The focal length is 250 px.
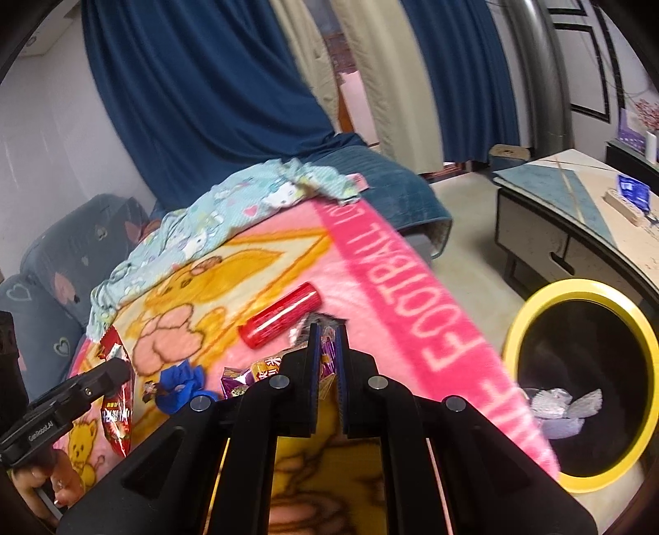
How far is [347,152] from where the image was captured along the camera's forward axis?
3.495 feet

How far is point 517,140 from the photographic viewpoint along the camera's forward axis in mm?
1366

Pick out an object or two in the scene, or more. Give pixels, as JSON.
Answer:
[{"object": "purple candy wrapper", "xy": [327, 349]}]

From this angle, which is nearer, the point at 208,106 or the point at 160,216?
the point at 208,106

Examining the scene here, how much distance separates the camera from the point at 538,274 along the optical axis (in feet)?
2.01

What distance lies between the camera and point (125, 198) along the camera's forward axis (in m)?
1.26

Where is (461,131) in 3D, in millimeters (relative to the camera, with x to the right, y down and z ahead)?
(923, -953, 1370)

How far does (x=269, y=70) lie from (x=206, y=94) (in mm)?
357

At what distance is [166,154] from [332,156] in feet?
3.04

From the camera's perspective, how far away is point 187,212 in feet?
1.98

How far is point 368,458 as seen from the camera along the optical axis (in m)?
0.14

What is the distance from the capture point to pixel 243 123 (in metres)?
1.15

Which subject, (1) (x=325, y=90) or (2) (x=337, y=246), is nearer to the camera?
(2) (x=337, y=246)

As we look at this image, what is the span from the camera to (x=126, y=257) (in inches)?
43.41

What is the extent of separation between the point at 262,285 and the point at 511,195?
2.465 ft

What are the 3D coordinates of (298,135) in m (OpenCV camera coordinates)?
(-0.152, -0.711, 1.191)

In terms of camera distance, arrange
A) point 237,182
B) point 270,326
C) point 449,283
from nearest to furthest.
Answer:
point 270,326 → point 237,182 → point 449,283

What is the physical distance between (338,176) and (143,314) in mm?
474
